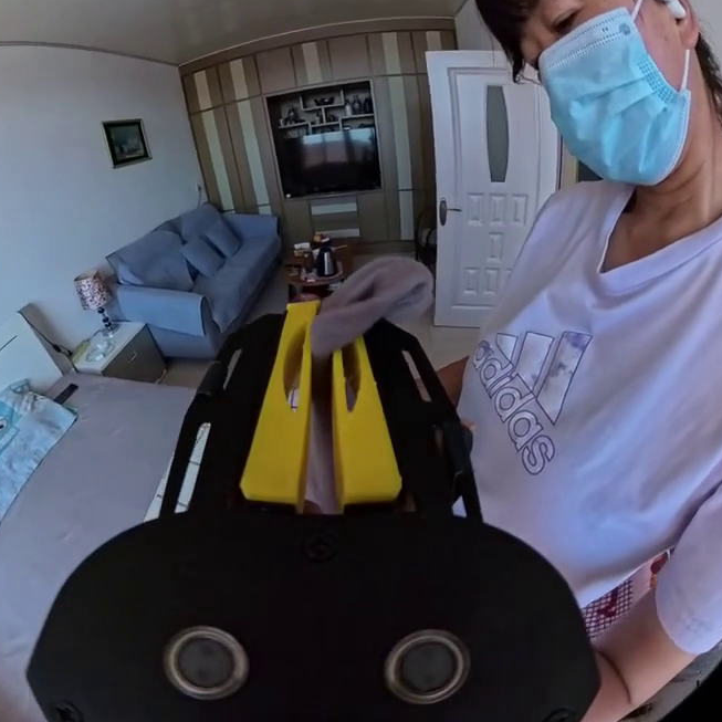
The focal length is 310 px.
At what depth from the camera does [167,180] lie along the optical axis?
384.3 cm

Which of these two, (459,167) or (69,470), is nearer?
(69,470)

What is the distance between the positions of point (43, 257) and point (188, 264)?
221.6 cm

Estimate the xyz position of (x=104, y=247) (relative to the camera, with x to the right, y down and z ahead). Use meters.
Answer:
(-3.196, -1.327, 2.815)

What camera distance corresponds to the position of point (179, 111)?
374.6 cm

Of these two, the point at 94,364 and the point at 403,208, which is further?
the point at 403,208

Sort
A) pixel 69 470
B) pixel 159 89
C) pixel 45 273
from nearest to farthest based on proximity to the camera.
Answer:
1. pixel 69 470
2. pixel 45 273
3. pixel 159 89

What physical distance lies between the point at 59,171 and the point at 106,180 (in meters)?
0.793

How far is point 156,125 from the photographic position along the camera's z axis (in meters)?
3.299

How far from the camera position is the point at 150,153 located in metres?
3.338

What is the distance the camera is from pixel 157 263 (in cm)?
338.8

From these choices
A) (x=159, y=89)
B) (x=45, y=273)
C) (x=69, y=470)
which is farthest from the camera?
(x=159, y=89)

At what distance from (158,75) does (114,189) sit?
2.599 m

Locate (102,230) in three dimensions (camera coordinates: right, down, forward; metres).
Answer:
(-3.215, -1.533, 2.735)

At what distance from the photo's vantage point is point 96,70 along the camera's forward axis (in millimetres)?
1808

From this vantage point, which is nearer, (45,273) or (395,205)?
(45,273)

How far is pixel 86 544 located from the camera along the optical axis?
1.140m

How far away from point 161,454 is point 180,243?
3.582m

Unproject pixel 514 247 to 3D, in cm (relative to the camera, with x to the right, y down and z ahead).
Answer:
(174.7, -117.8, 309.5)

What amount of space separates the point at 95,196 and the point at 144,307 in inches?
65.09

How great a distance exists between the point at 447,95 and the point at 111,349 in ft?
14.374

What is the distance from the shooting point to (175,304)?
2946mm

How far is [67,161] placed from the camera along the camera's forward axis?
6.443ft
